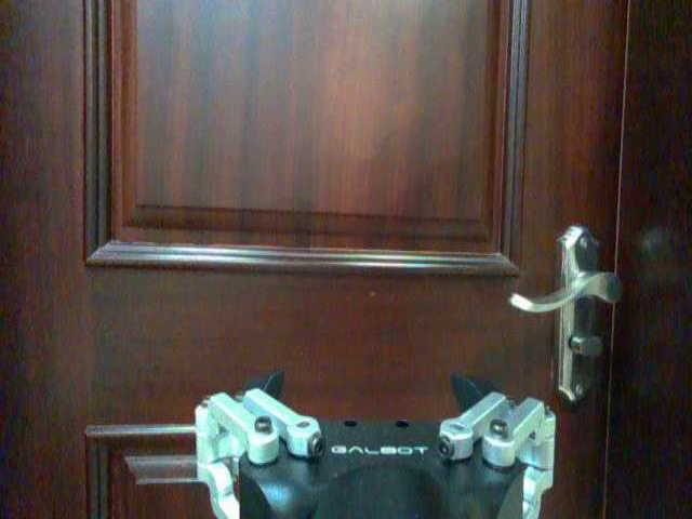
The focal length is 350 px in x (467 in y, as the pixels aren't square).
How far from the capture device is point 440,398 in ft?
1.305

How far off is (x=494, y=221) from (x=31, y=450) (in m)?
0.517

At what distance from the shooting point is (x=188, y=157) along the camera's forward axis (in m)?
0.361

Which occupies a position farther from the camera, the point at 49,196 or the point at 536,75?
the point at 536,75

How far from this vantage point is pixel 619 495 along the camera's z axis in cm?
39.2

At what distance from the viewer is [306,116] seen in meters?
0.372

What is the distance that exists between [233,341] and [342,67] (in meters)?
0.246

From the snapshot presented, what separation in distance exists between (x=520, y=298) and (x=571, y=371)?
11.7cm

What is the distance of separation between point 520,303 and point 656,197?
167 mm

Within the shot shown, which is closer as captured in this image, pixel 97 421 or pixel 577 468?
pixel 97 421

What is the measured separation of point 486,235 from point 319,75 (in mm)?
225

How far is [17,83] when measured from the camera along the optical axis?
1.105 ft

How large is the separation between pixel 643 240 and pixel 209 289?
0.459 meters

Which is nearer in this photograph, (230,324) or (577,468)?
(230,324)

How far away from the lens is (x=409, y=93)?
38.3 cm

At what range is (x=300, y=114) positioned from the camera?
371 mm

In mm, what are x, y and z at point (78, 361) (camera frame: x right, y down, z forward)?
(-279, 75, 354)

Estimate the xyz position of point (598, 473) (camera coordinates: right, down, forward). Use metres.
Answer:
(0.287, 0.184, 0.412)

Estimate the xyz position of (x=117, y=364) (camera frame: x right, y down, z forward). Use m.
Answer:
(-0.243, 0.078, 0.359)

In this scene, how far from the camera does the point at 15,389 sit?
1.141 ft

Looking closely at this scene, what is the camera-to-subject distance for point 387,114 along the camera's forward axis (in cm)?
38.2
